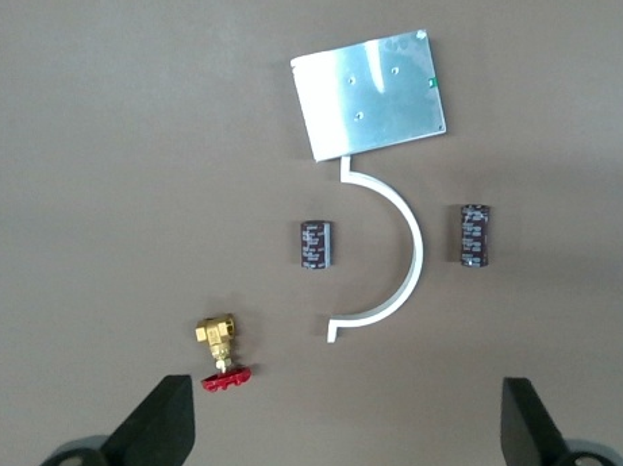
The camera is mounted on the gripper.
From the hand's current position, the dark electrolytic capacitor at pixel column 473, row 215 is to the right.
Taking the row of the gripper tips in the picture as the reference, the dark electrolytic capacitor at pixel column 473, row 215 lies above it.
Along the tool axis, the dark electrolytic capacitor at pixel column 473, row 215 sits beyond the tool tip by 36.9 centimetres.
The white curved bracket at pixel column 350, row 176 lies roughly 37.3 centimetres from the fingertips.
